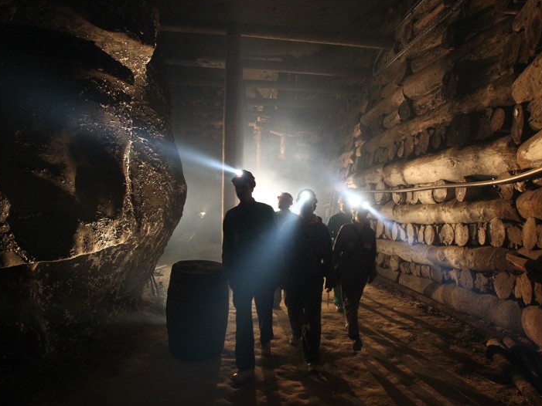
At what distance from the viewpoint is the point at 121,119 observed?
4181mm

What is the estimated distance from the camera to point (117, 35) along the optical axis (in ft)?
12.9

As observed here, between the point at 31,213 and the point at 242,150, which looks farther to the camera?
the point at 242,150

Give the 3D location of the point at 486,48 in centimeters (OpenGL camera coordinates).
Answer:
(344, 247, -485)

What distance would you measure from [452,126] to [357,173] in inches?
184

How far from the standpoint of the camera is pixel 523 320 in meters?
3.77

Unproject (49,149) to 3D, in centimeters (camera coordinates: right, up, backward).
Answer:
(-220, 54, -336)

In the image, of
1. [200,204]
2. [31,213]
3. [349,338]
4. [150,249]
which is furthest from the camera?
[200,204]

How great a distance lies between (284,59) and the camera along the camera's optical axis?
34.6ft

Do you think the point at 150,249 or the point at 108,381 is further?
the point at 150,249

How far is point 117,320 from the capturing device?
15.3 ft

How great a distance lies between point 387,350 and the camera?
13.5ft

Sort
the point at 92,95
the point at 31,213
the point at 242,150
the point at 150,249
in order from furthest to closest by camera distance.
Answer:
the point at 242,150
the point at 150,249
the point at 92,95
the point at 31,213

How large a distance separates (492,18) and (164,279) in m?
8.57

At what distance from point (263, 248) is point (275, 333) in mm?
1934

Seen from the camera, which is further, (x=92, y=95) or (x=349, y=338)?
(x=349, y=338)

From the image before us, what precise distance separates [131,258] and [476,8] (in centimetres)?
672

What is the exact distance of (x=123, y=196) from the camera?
4015 millimetres

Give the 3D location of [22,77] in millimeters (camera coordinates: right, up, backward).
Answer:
(-2438, 1238, -3337)

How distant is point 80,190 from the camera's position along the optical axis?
3.56 m

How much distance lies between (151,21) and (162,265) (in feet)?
24.4

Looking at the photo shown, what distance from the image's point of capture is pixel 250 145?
24070mm

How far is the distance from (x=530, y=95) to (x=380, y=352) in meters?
3.75
